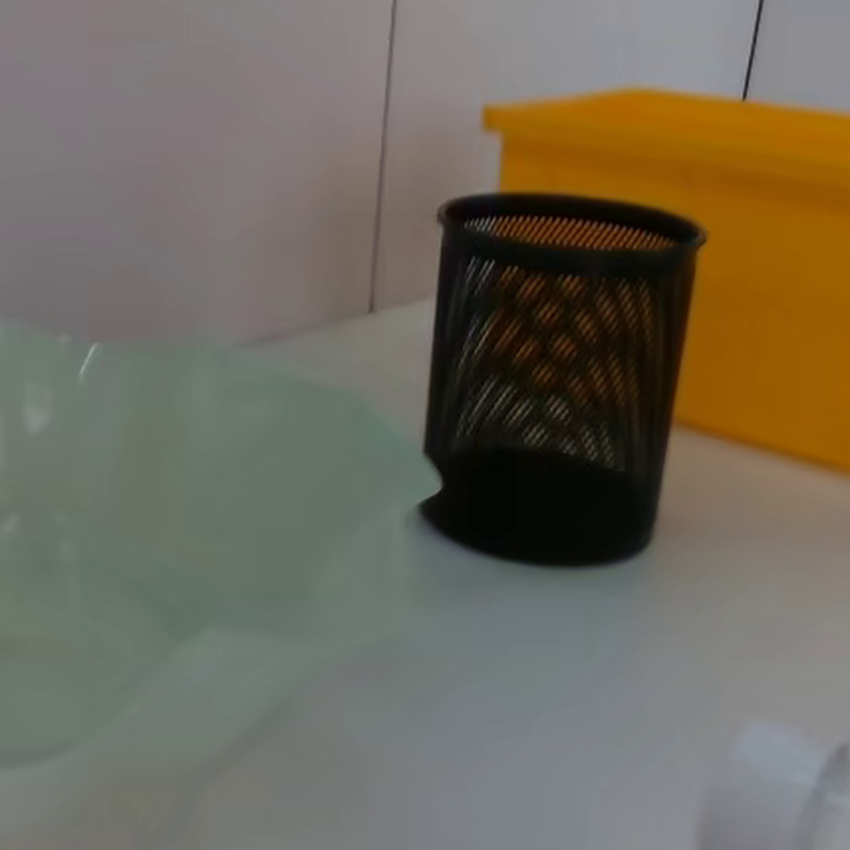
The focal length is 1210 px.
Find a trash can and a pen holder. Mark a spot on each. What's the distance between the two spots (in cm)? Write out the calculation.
Trash can: at (551, 473), depth ≈ 37.0 cm
Pen holder: at (561, 374), depth ≈ 36.0 cm
Gap across the image ≈ 3.0 cm
Depth gap = 37.0 - 36.0 = 1.0 cm
Total distance = √(gap across the image² + depth gap²) = √(3.0² + 1.0²) = 3.2 cm
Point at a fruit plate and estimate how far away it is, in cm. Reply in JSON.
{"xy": [302, 473], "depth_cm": 36.3}
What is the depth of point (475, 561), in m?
0.380
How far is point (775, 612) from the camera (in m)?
0.362
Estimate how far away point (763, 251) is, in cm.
45.4
